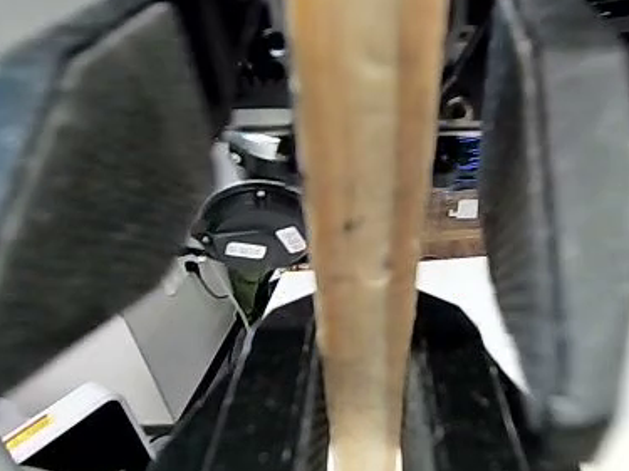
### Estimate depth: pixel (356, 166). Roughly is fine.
0.06 metres

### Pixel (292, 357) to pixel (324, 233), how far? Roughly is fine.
0.02 metres

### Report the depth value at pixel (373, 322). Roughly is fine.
0.07 metres

